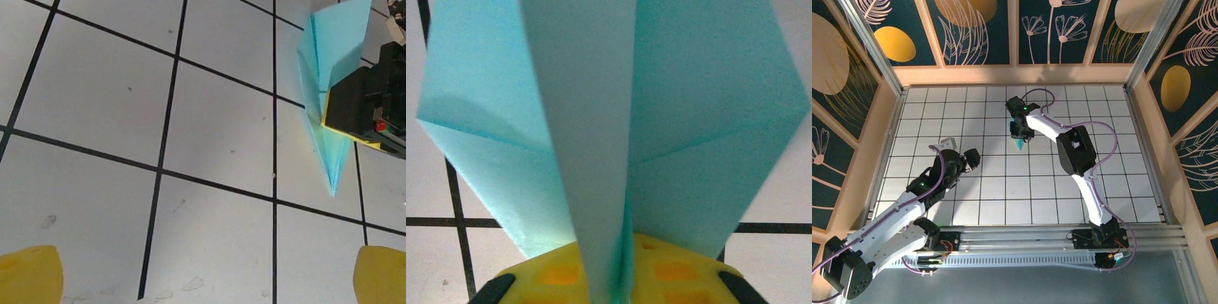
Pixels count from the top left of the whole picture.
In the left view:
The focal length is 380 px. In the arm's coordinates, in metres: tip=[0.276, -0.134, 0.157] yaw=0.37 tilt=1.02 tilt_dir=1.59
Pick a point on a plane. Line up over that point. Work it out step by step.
Plane: pixel (332, 59)
Spot straight below the gripper: (76, 293)
Offset right in the image ≈ 0.211 m
Offset up in the image ≈ 0.217 m
Image right, in the arm's axes = (cos(yaw), sin(yaw)) = (cos(0.37), sin(0.37)) = (0.932, 0.362)
Image up, in the arm's axes = (-sin(yaw), cos(yaw)) = (-0.362, 0.932)
Move = offset right × image right + offset up × image up = 0.211 × (0.932, 0.362) + 0.217 × (-0.362, 0.932) = (0.118, 0.279) m
Target = tip + move = (0.276, -0.134) + (0.118, 0.279) = (0.394, 0.145) m
Length of the move = √(0.118² + 0.279²) = 0.303 m
Lined up before moving (within 0.02 m)? 0.303 ≥ 0.02, so no
